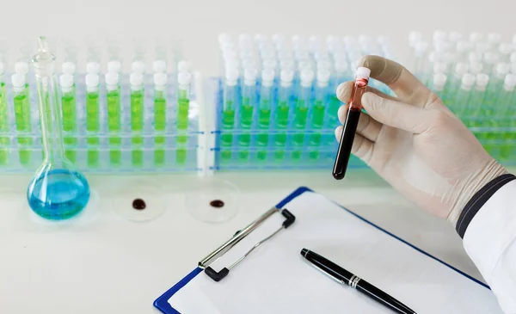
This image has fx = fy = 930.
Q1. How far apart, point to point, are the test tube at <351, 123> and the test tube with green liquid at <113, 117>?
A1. 279 millimeters

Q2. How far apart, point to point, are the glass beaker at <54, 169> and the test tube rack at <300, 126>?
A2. 283 millimeters

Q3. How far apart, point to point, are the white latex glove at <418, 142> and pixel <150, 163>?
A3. 316 millimeters

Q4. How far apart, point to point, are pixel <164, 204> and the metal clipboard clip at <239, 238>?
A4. 120 millimeters

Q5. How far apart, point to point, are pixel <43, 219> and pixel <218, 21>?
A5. 476 millimeters

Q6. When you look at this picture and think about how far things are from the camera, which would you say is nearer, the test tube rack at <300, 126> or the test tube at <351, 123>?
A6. the test tube

